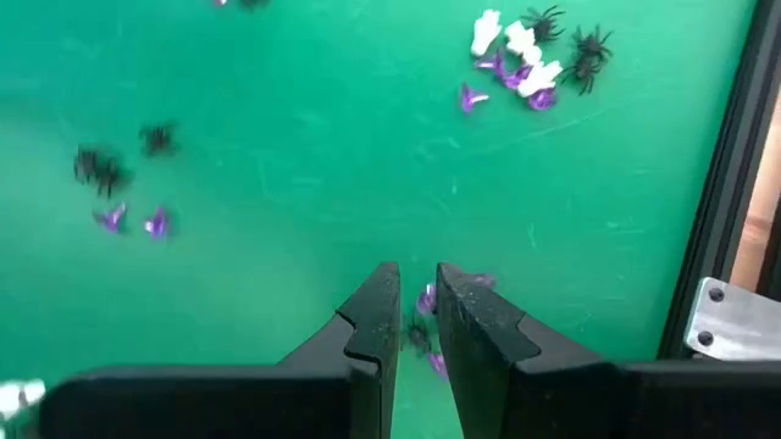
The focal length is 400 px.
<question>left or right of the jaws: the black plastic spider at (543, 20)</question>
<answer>The answer is right.</answer>
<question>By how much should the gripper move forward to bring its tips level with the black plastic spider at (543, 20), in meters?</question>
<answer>0.254 m more.</answer>
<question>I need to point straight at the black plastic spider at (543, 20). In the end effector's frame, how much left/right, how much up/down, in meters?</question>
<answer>Move the gripper 0.114 m to the right and 0.093 m up.</answer>
